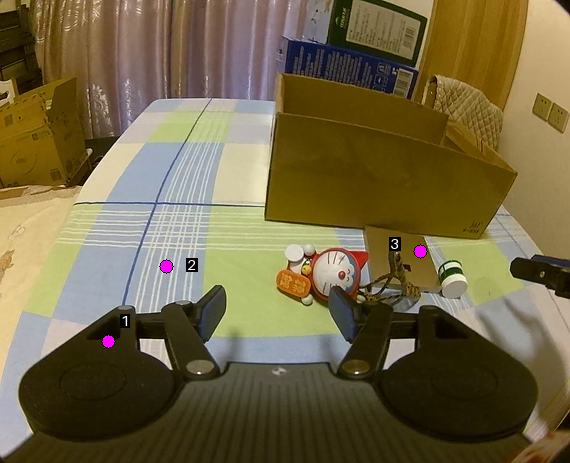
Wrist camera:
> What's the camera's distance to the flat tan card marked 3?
11.4 inches
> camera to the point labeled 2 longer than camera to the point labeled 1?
Yes
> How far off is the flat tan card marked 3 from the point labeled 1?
12.5 inches
